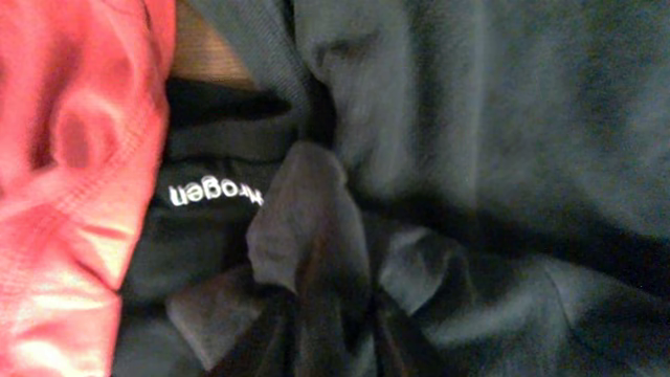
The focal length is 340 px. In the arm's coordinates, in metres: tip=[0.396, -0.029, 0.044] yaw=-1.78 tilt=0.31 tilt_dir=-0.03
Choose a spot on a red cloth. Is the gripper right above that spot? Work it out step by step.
Red cloth: at (87, 48)
Spot straight below the gripper: (332, 309)
Gap right in the image ≈ -0.094 m
Gap up in the image ≈ 0.079 m
Image right, in the arm's axes = (cos(yaw), sin(yaw)) = (cos(-1.78), sin(-1.78)) = (-0.208, -0.978)
Image up, in the arm's axes = (-sin(yaw), cos(yaw)) = (0.978, -0.208)
Move = gap right × image right + gap up × image up = -0.094 × (-0.208, -0.978) + 0.079 × (0.978, -0.208) = (0.097, 0.075) m
Target = tip + move = (0.396, -0.029) + (0.097, 0.075) = (0.493, 0.046) m
Distance to move = √(0.097² + 0.075²) = 0.123 m
Lined up (within 0.02 m)? 0.123 ≥ 0.02, so no
